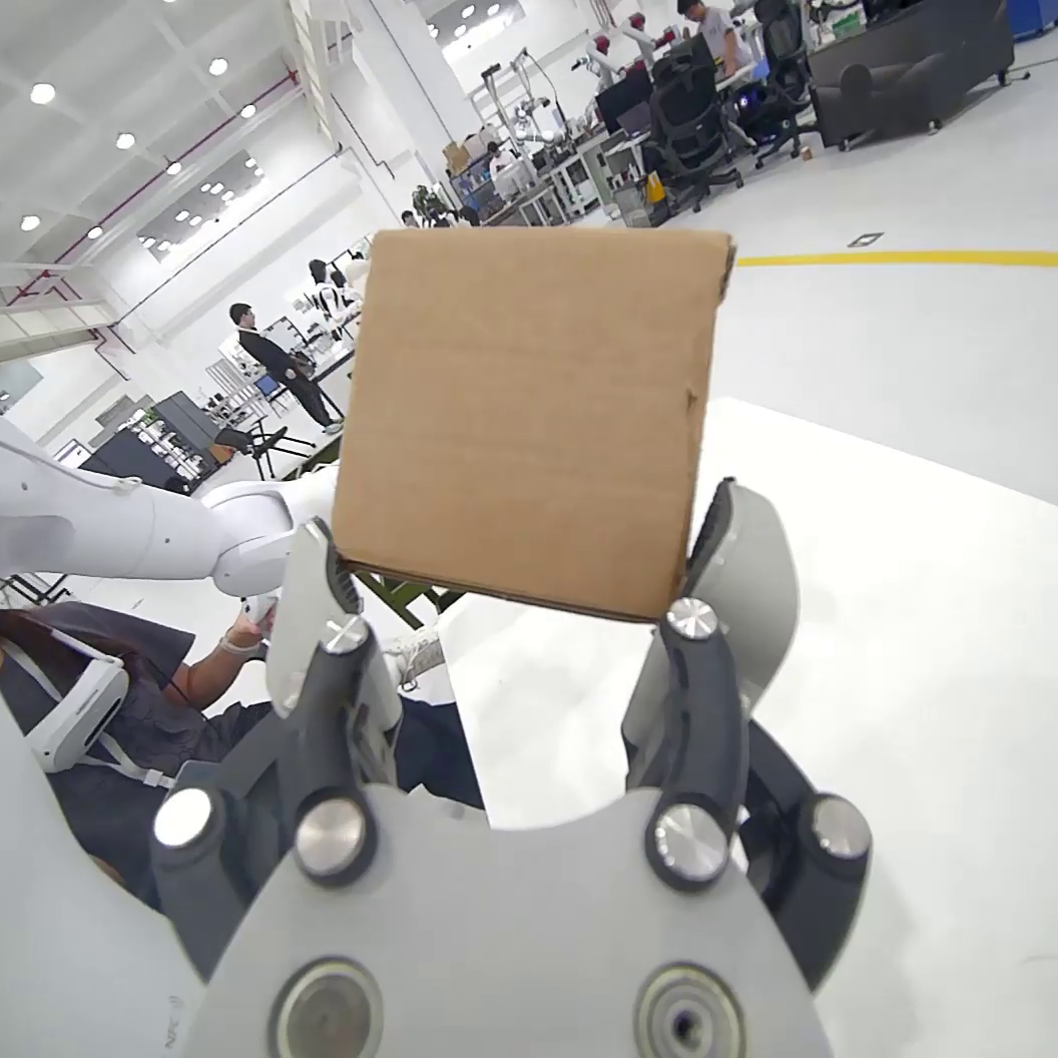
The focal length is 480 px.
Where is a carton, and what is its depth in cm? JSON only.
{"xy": [526, 411], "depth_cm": 9.9}
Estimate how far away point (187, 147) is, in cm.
528.9
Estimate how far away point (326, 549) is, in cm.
10.3
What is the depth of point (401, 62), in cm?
491.4
